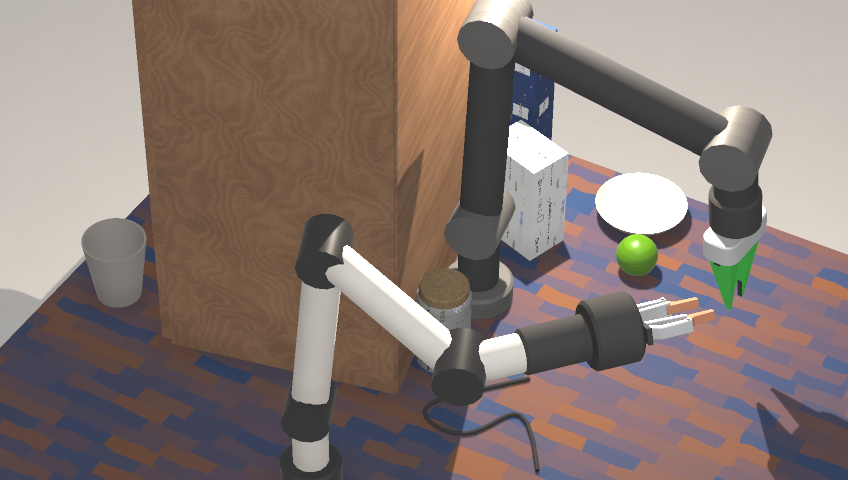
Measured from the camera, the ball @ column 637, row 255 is 11 feet away.
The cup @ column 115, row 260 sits 11 feet from the camera.
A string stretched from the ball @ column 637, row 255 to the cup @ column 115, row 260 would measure 2 feet.
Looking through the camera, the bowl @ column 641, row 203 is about 11 feet away.
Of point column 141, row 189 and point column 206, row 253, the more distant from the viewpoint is point column 141, row 189.
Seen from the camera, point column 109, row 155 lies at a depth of 15 feet.
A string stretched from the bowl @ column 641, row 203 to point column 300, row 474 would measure 2 feet.
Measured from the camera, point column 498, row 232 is 11 feet away.
